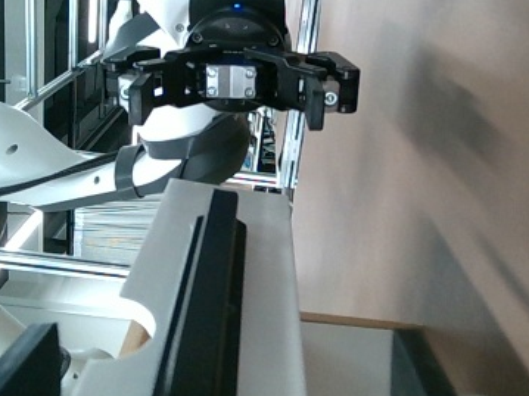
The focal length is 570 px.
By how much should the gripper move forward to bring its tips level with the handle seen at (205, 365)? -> 1.4 cm or so.
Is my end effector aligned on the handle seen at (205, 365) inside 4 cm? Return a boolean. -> True
